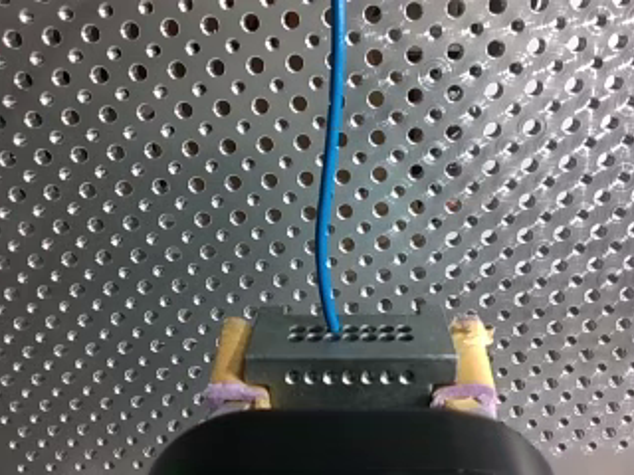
Q: Distance, the black connector located at 349,357 to the perforated table located at 72,149?
A: The direct distance between the black connector located at 349,357 and the perforated table located at 72,149 works out to 10.2 inches.
Q: Tell me how far into the scene the black connector located at 349,357 sits, measured from the camera.
A: The camera sees the black connector located at 349,357 at a depth of 4.7 inches.
Q: What's the range from the camera to the perforated table located at 72,149?
A: The depth of the perforated table located at 72,149 is 12.8 inches.
Q: I'd like the distance from the camera to the point at 179,80.
A: Along the camera's viewing axis, the point at 179,80 is 12.2 inches out.
Q: Judging from the image, how far is the point at 252,260 from the point at 310,282?
A: The segment joining the point at 252,260 and the point at 310,282 has a length of 1.4 inches.
Q: I want to know how far the point at 409,111 is from the camera.
A: The depth of the point at 409,111 is 12.1 inches.
Q: Looking at this photo, what's the depth of the point at 444,80?
A: The estimated depth of the point at 444,80 from the camera is 11.8 inches.
Q: What distance separates the point at 409,111 from the point at 179,80?
A: The straight-line distance between the point at 409,111 and the point at 179,80 is 4.7 inches.
